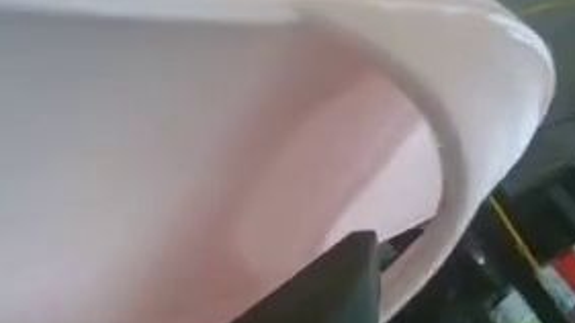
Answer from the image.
I want to know how far the point at (434, 11) is from the camera. Use centimeters. Reply in plain English.
Answer:
Approximately 13.8 centimetres.
what depth is the point at (3, 109) at
Use centimeters. Reply in plain English.
Answer:
That's 13.4 centimetres.
Is the point at (33, 41) further away from the camera than the point at (563, 29)? (yes/no)
Answer:
no
